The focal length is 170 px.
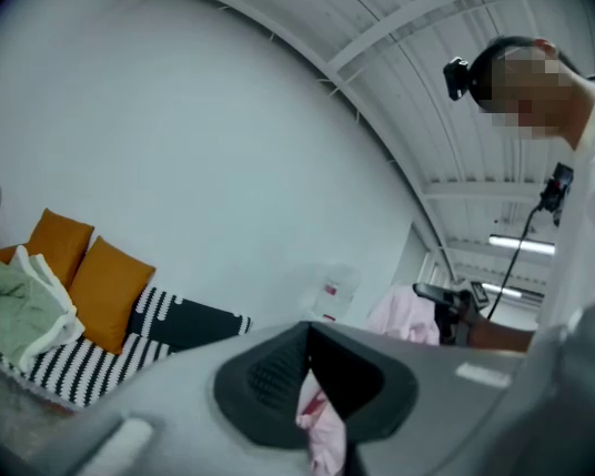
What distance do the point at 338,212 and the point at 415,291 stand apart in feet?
4.788

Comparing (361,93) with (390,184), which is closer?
(361,93)

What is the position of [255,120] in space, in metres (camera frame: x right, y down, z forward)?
(-0.339, -0.953, 1.179)

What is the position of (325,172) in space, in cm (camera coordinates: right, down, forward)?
(27.3, -64.0, 155.6)

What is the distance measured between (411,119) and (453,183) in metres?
1.209

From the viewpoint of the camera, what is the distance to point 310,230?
1.518 metres

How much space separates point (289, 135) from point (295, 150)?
0.461ft

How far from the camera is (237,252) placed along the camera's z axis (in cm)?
120.9

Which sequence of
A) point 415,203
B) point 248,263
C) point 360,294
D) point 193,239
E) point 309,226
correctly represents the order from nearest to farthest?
point 193,239 < point 248,263 < point 309,226 < point 360,294 < point 415,203

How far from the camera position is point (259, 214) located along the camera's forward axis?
1272mm

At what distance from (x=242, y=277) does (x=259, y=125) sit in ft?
4.019

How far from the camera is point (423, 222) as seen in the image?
2.734m

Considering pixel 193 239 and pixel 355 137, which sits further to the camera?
pixel 355 137

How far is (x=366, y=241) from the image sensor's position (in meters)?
1.939

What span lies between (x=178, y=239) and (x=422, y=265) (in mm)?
4314

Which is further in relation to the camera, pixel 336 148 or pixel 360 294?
pixel 360 294

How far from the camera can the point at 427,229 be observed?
9.325ft

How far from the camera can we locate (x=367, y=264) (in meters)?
1.987

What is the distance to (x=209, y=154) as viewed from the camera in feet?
3.415

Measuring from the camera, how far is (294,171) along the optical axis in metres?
1.392

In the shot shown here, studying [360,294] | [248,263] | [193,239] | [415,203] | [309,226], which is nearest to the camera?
[193,239]

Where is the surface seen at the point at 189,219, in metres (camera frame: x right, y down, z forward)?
(-0.732, -0.131, 1.021)

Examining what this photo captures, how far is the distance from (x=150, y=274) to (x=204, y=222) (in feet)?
1.715
